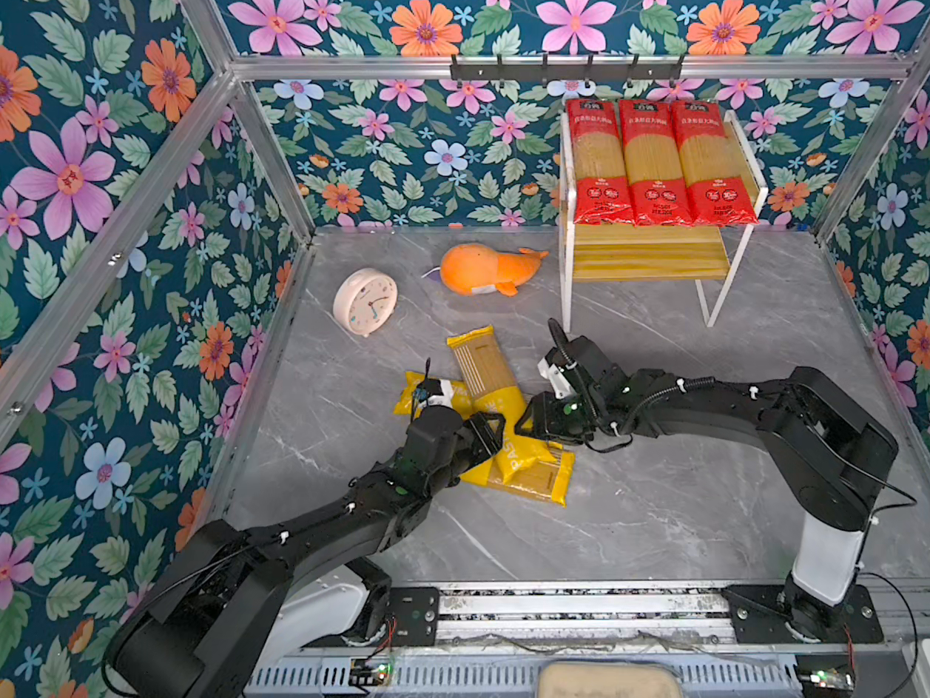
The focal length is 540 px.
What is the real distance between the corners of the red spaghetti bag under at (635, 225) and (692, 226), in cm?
8.1
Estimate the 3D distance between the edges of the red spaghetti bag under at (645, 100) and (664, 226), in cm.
26.6
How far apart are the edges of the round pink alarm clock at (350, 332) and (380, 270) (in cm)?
13.0
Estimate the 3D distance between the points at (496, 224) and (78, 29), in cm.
77.7
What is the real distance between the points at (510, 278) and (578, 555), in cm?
51.5
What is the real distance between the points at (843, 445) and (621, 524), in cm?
42.3
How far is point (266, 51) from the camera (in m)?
0.939
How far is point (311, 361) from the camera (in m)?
1.026
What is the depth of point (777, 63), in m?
0.955
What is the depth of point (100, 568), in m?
0.713
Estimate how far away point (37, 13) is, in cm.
61.6
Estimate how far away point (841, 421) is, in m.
0.509
